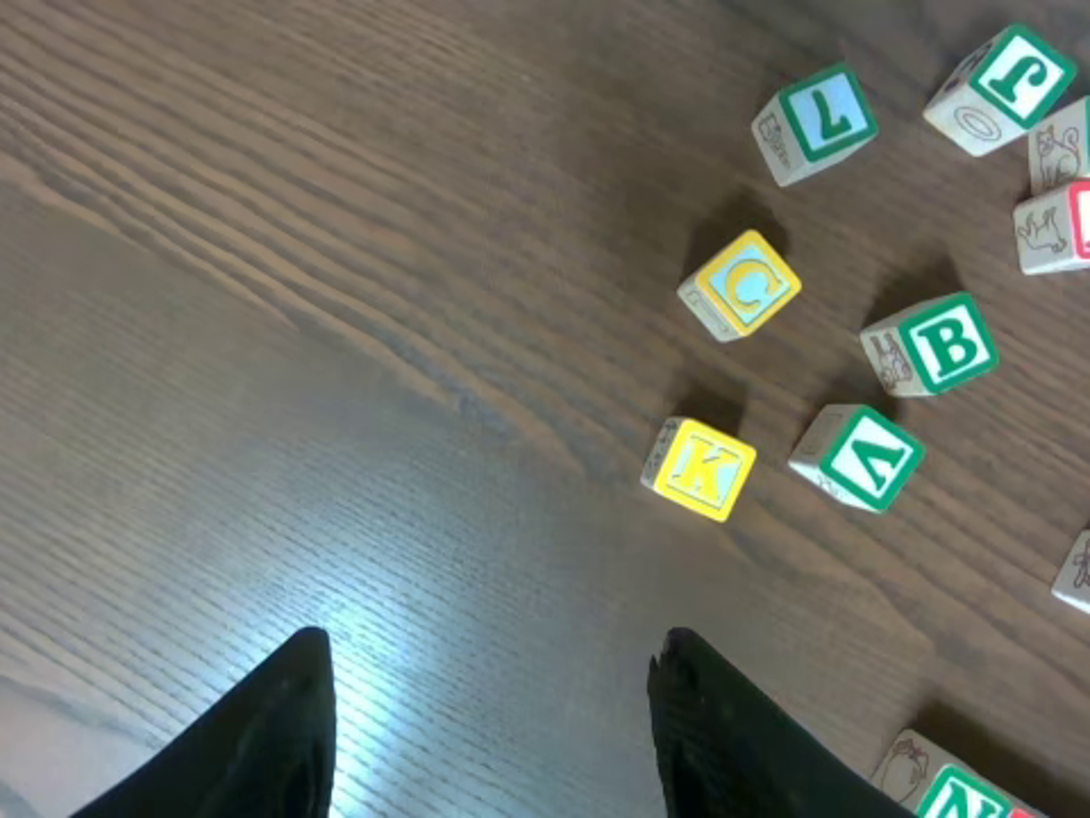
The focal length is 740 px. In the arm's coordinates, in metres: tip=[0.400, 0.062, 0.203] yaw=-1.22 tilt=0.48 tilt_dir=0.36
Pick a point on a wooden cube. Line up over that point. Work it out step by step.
Wooden cube: pixel (700, 462)
Spot straight below the gripper: (486, 503)
Offset right in the image ≈ 0.079 m
Offset up in the image ≈ 0.019 m
Image right, in the arm's axes = (cos(yaw), sin(yaw)) = (cos(-1.22), sin(-1.22)) = (0.344, -0.939)
Image up, in the arm's axes = (-sin(yaw), cos(yaw)) = (0.939, 0.344)
Move = offset right × image right + offset up × image up = 0.079 × (0.344, -0.939) + 0.019 × (0.939, 0.344) = (0.045, -0.068) m
Target = tip + move = (0.400, 0.062) + (0.045, -0.068) = (0.445, -0.006) m
Distance to move = √(0.045² + (-0.068)²) = 0.082 m
Already lined up (within 0.02 m)? 0.082 ≥ 0.02, so no
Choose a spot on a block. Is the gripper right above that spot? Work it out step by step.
Block: pixel (741, 287)
Spot straight below the gripper: (486, 503)
Offset right in the image ≈ 0.094 m
Offset up in the image ≈ 0.084 m
Image right, in the arm's axes = (cos(yaw), sin(yaw)) = (cos(-1.22), sin(-1.22)) = (0.344, -0.939)
Image up, in the arm's axes = (-sin(yaw), cos(yaw)) = (0.939, 0.344)
Move = offset right × image right + offset up × image up = 0.094 × (0.344, -0.939) + 0.084 × (0.939, 0.344) = (0.111, -0.059) m
Target = tip + move = (0.400, 0.062) + (0.111, -0.059) = (0.511, 0.003) m
Distance to move = √(0.111² + (-0.059)²) = 0.126 m
Lined up (within 0.02 m)? 0.126 ≥ 0.02, so no
